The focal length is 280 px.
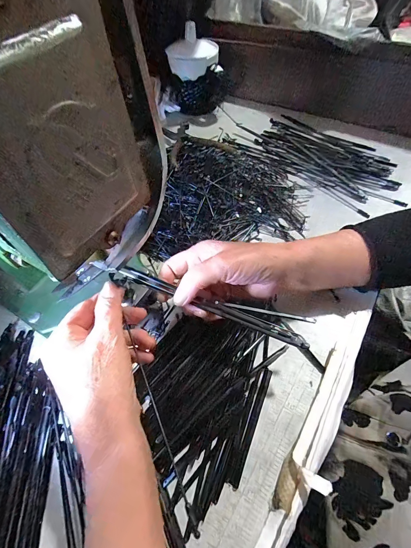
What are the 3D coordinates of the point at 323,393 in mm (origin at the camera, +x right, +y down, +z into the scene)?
(109, 111, 265)

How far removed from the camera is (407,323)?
55.8cm

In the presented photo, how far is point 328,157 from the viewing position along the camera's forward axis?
0.446 metres

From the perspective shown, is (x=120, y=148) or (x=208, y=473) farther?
(x=208, y=473)

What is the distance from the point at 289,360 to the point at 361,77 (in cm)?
48.3

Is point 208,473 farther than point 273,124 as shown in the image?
No

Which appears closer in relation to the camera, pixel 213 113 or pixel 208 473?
pixel 208 473

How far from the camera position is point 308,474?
21.8 centimetres

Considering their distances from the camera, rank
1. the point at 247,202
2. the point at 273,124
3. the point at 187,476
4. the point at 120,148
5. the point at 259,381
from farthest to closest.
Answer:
1. the point at 273,124
2. the point at 247,202
3. the point at 259,381
4. the point at 187,476
5. the point at 120,148

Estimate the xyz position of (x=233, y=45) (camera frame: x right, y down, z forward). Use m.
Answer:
(0.053, -0.433, 0.541)

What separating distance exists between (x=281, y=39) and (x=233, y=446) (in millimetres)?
610

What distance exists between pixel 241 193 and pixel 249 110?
0.246 metres

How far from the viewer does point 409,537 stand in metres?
0.177

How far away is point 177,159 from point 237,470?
41.2 centimetres

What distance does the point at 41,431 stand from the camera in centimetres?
26.5

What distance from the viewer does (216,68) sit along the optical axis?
49.2 centimetres

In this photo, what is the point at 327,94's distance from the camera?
525 mm

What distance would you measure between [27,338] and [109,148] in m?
0.257

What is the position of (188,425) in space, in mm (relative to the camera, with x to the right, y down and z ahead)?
(-15, 136, 256)

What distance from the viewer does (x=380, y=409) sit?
0.249 metres

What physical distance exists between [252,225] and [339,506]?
301mm

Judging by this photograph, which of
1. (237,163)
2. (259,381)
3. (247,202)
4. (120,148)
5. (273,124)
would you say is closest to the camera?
(120,148)

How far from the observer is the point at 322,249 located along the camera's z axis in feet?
0.868
